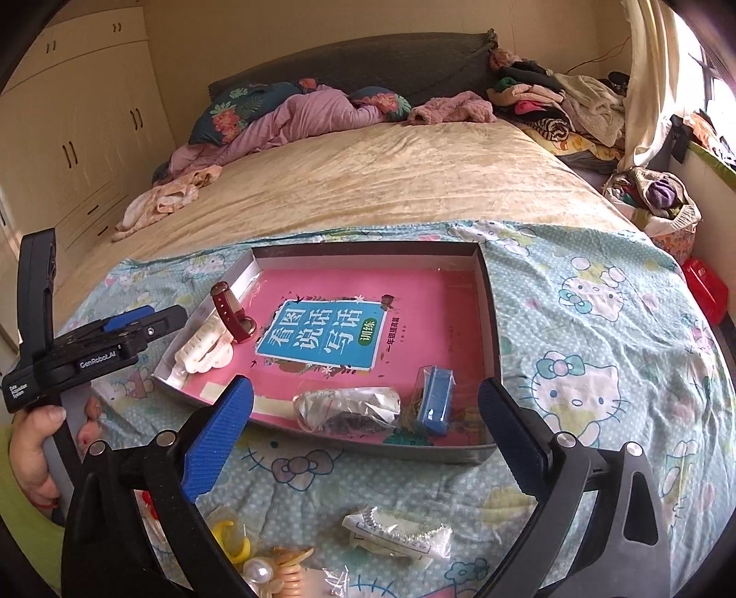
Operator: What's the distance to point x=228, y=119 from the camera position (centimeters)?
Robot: 102.9 centimeters
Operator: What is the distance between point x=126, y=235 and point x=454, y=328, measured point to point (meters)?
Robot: 1.152 meters
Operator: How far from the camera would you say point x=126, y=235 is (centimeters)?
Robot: 76.8 centimeters
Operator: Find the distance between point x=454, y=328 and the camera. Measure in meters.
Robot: 0.253 meters
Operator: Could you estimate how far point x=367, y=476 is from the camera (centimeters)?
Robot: 17.0 centimeters
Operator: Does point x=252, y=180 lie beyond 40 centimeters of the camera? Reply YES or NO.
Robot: YES
